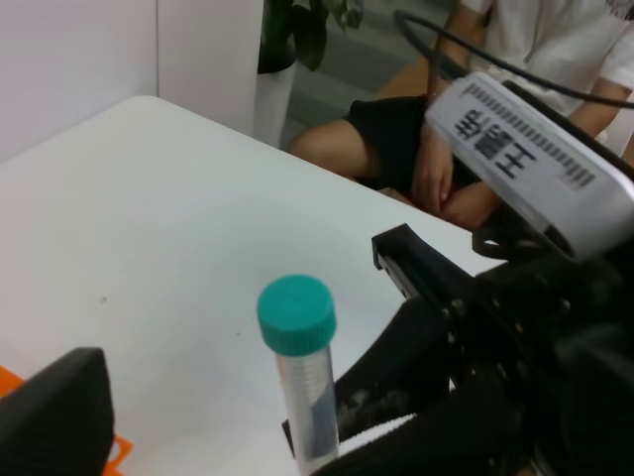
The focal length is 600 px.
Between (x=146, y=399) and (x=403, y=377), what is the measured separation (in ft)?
0.964

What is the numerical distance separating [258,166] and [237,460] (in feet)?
1.311

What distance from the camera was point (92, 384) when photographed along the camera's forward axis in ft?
0.348

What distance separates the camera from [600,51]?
1121 mm

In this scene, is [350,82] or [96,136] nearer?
[96,136]

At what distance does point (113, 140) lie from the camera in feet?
2.329

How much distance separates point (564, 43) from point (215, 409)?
39.79 inches

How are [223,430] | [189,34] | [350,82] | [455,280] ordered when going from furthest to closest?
[350,82], [189,34], [223,430], [455,280]

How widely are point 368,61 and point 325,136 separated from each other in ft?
5.158

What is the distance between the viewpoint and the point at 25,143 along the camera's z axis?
0.667 metres

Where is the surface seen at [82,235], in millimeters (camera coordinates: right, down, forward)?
(-227, -6, 573)

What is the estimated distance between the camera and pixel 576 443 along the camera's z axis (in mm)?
110

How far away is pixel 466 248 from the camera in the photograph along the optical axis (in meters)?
0.702

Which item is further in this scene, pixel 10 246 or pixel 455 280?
pixel 10 246

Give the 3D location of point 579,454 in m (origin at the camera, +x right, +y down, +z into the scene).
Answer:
(0.046, 0.038, 0.109)

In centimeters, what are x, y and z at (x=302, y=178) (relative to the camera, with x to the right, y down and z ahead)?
(-2.5, -8.0, 74.3)

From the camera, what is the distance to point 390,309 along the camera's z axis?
1.943 ft

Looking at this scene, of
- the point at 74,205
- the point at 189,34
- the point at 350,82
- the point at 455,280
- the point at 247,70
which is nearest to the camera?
the point at 455,280

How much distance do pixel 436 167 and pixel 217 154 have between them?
55.6 centimetres

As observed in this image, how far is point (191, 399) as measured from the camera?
1.509 feet

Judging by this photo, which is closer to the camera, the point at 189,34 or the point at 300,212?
the point at 300,212

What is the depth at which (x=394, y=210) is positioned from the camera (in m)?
0.734

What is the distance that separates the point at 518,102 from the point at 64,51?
23.87 inches
